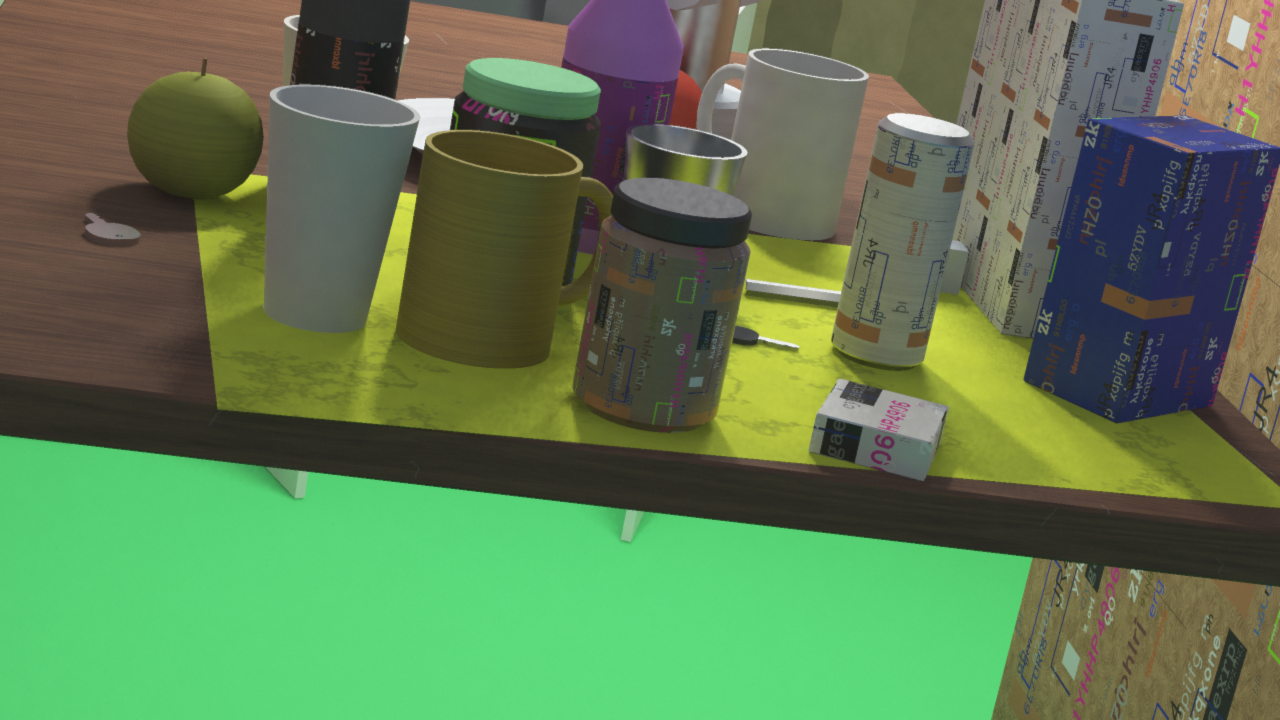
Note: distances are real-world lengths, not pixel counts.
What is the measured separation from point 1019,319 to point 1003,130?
12.5cm

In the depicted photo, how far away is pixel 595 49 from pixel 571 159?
0.190 m

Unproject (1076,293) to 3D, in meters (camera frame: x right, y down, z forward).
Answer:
(0.239, -0.036, 1.264)

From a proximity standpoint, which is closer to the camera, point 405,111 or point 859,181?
point 405,111

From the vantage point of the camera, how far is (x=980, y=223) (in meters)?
1.439

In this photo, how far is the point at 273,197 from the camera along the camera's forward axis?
1142 millimetres

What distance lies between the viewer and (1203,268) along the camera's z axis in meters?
1.256

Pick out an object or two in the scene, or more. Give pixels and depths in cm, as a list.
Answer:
- box [879, 429]: 110.9 cm

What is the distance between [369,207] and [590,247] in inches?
10.38

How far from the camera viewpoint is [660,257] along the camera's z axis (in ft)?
3.526

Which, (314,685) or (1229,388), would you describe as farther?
(314,685)

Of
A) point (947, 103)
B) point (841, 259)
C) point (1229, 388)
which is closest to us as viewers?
point (841, 259)

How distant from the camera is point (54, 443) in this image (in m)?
3.079

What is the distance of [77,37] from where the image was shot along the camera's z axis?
1.673 meters

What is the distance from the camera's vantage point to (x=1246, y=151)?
4.079 feet

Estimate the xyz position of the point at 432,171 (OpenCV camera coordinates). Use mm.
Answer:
(-102, -93, 1137)

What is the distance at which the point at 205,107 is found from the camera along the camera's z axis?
1.300 metres

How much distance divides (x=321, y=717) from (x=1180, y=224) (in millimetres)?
1499
